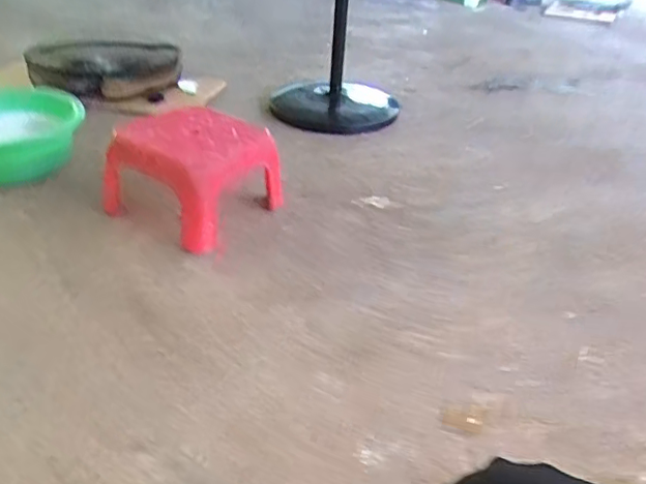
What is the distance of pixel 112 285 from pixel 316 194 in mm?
541

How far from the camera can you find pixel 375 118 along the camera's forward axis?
1.898 meters

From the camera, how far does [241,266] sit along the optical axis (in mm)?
1170

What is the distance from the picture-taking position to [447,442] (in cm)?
86.1

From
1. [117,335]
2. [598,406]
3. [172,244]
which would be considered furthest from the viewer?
[172,244]

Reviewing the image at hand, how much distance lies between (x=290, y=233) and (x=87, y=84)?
93.2 centimetres

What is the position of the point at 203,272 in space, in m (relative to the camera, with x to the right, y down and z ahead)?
(-0.230, 0.059, 1.149)

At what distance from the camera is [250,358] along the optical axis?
99.7cm

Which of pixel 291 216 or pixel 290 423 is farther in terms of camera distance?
pixel 291 216

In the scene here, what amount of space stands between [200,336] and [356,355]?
274 mm

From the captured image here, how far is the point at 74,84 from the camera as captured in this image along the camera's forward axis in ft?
5.975

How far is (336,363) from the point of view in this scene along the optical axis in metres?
0.996

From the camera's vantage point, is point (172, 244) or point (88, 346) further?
point (172, 244)

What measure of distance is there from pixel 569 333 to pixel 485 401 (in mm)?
252

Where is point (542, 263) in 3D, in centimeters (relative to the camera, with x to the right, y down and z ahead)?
(46.0, 4.4, 125.8)

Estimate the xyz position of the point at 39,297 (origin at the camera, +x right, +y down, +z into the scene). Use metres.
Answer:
(-0.526, 0.103, 1.107)

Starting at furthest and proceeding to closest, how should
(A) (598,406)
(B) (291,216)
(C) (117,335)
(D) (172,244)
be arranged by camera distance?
(B) (291,216) → (D) (172,244) → (C) (117,335) → (A) (598,406)

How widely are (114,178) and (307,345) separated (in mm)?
608

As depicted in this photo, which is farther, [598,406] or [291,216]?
[291,216]

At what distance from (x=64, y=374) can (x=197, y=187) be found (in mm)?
427

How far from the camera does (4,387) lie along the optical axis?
927mm

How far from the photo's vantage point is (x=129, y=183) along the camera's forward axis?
1.274 metres

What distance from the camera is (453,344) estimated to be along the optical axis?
1035 millimetres
